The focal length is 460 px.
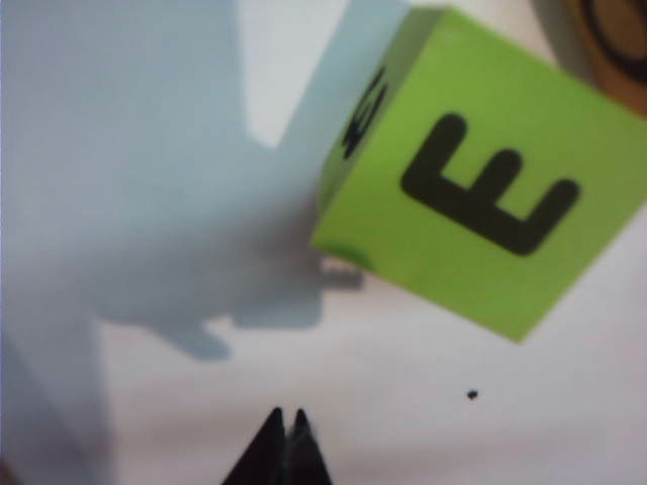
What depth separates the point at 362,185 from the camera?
93mm

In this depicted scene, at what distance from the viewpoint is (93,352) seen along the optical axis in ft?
0.607

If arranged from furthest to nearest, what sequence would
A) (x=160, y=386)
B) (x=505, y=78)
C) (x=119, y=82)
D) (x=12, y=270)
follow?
(x=160, y=386) > (x=12, y=270) > (x=119, y=82) > (x=505, y=78)

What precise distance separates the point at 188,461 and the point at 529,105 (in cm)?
20.5

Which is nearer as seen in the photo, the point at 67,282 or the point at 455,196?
the point at 455,196

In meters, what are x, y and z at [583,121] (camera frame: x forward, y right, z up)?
(0.088, 0.048, 0.023)

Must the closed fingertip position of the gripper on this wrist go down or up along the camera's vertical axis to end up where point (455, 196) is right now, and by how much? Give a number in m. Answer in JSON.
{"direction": "up", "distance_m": 0.048}

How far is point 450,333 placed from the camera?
171 mm

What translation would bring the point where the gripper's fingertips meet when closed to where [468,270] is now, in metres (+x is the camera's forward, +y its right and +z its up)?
(0.007, 0.040, 0.032)

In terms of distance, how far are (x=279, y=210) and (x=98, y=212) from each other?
0.062 metres

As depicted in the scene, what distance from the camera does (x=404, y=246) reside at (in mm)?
99

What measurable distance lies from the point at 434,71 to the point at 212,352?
0.139 meters

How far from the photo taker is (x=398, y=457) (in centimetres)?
20.3

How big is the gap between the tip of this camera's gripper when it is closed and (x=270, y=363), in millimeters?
90

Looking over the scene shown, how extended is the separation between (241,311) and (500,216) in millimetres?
108

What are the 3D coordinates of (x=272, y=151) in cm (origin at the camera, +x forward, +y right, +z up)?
(14.5, -1.9, 2.9)

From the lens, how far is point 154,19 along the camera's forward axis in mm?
131

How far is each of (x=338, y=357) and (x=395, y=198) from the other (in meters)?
0.101

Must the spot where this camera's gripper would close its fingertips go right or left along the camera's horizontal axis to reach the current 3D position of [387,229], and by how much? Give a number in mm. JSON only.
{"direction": "right", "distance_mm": 21}

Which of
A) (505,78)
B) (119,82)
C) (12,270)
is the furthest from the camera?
(12,270)

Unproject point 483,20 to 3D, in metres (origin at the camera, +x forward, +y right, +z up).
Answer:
(0.126, 0.041, 0.061)

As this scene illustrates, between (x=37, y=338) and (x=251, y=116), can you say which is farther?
(x=37, y=338)

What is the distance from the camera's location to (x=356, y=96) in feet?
0.447

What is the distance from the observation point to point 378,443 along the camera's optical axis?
0.199 meters

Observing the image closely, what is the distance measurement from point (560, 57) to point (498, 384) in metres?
0.119

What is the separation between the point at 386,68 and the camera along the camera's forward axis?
0.113 meters

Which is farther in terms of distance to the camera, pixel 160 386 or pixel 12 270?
pixel 160 386
